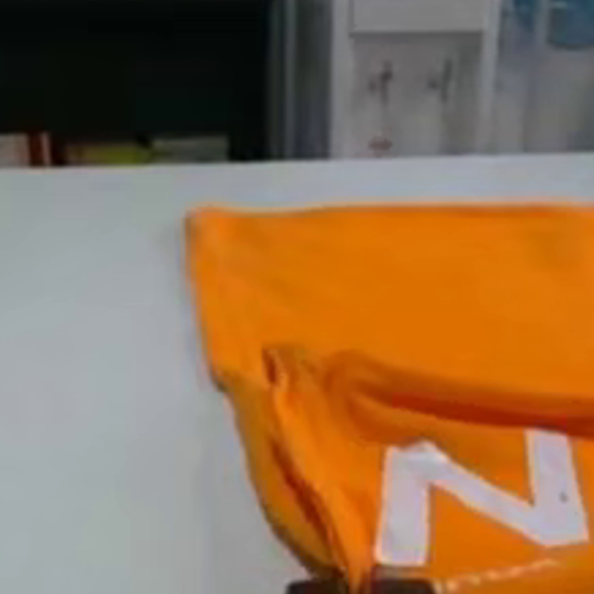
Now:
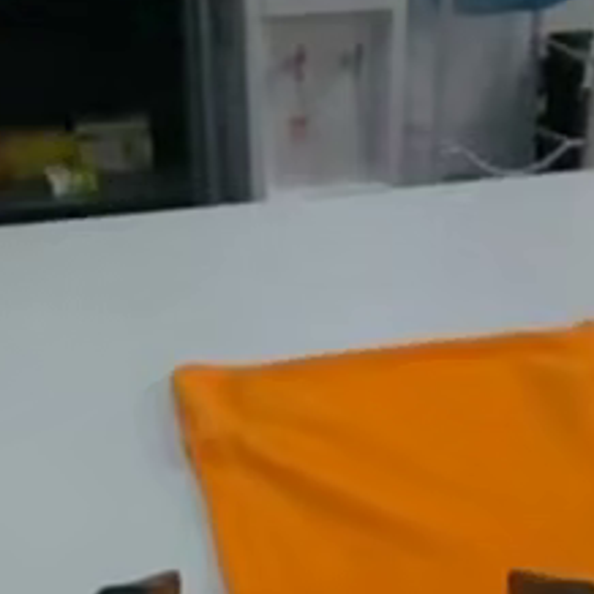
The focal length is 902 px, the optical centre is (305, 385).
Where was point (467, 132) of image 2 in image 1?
hidden
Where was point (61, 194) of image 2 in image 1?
hidden
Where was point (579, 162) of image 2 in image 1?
out of view
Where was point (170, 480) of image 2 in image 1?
[208, 394]
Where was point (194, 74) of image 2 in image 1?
[276, 94]
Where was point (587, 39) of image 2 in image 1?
out of view
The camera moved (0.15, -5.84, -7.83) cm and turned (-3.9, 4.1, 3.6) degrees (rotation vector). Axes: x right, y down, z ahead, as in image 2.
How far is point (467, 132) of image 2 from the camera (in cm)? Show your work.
Same point in image 1: hidden, so can't triangulate
Estimated depth ≈ 207.1 cm
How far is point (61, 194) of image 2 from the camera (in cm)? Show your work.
Same point in image 1: hidden, so can't triangulate
Estimated depth ≈ 162.4 cm
